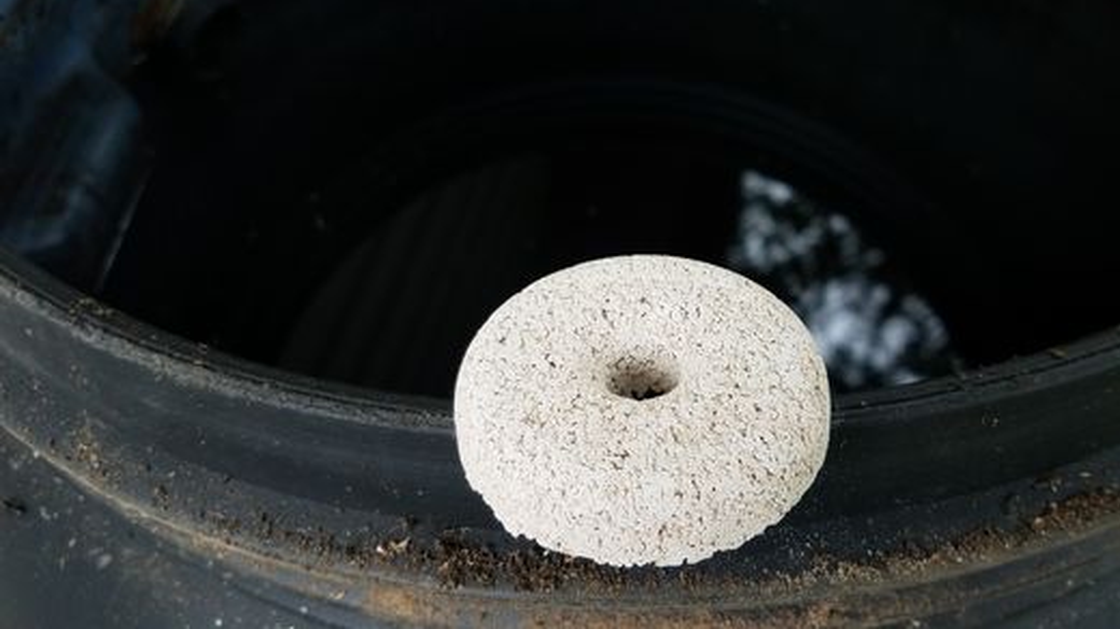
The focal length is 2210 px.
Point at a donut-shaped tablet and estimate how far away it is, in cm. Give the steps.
Position in the image: (640, 412)
Edge pixels: (455, 416), (826, 403)
Size in the image = √((826 − 455)² + (416 − 403)²) = 371 px
True size ≈ 6.0 cm
Depth = focal length × true size ÷ size in the image = 2210 × 6.0 ÷ 371 = 35.7 cm
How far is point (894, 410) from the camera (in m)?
0.37
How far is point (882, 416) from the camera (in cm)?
37.4
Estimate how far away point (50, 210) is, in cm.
51.0
